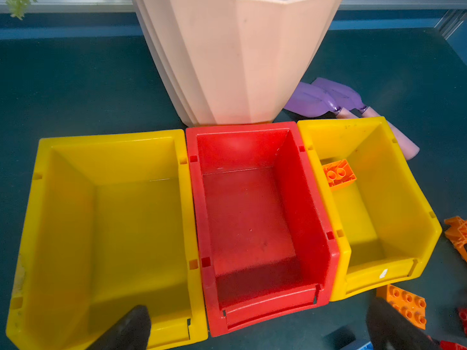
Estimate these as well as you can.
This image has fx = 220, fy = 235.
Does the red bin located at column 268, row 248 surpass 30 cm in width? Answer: no
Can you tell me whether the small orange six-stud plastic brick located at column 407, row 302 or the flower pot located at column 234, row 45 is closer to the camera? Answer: the flower pot
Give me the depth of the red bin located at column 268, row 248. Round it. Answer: roughly 26 cm
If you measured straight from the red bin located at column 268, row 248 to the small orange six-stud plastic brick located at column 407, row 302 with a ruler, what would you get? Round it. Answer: roughly 17 cm
